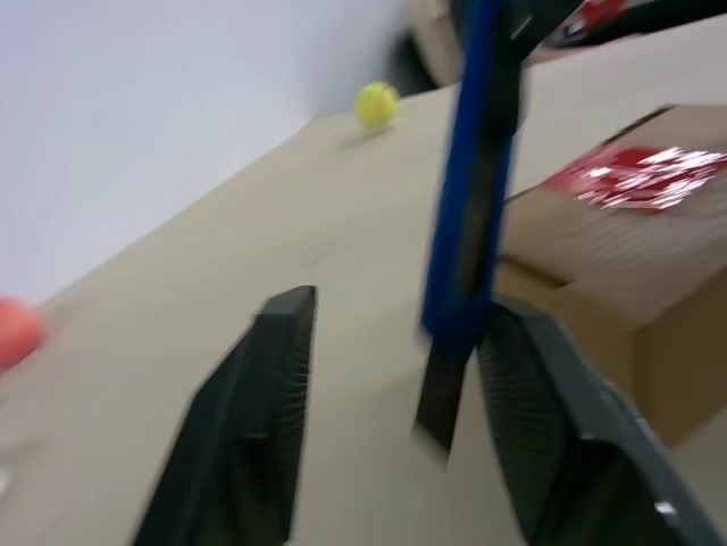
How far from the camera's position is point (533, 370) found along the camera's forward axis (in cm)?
7.0

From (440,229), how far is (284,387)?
41 millimetres

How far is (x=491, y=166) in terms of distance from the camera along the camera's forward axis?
0.272 feet

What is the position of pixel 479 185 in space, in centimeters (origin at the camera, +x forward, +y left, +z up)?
(8.2, -2.1, 1.7)

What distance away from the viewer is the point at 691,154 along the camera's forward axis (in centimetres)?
16.0

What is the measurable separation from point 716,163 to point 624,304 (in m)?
0.084

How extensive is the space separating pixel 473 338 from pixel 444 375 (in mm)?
10

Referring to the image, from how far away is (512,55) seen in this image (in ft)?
0.267

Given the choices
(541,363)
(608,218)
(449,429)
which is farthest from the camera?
(608,218)

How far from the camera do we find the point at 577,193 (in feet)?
0.542

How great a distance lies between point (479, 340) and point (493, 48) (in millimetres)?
57

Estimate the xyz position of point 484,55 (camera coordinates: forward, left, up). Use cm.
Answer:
(8.1, -2.2, 4.0)

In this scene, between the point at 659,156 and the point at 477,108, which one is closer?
the point at 477,108

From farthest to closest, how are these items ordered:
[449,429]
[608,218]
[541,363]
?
[608,218]
[449,429]
[541,363]

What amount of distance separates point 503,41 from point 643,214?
8.9 centimetres

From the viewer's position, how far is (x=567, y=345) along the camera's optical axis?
7.3 centimetres

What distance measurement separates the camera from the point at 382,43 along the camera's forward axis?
2.800ft

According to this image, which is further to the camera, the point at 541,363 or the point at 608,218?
the point at 608,218

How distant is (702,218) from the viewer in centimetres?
12.7

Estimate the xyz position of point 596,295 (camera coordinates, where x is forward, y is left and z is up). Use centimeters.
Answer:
(11.4, -6.0, -0.5)

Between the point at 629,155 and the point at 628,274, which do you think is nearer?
the point at 628,274

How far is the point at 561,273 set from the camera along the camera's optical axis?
0.127m
